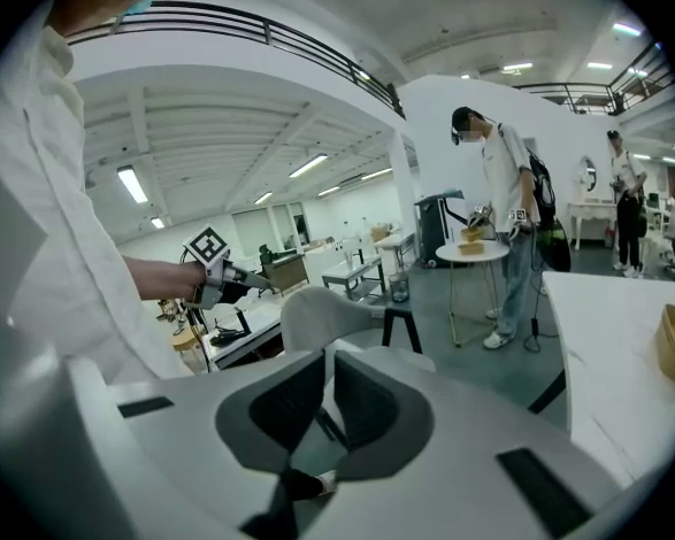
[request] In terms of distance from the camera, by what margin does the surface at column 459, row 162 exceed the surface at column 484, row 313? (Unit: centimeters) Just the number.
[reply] 127
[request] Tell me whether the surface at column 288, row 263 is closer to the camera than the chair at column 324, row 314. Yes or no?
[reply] No.
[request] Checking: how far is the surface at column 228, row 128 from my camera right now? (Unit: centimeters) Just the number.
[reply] 166
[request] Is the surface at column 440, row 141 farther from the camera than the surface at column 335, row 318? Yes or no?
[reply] Yes.
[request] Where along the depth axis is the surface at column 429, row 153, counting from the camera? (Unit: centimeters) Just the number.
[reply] 282
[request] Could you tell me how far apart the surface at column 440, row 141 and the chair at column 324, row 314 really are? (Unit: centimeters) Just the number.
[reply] 382
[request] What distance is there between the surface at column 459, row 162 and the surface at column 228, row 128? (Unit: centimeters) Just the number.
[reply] 382
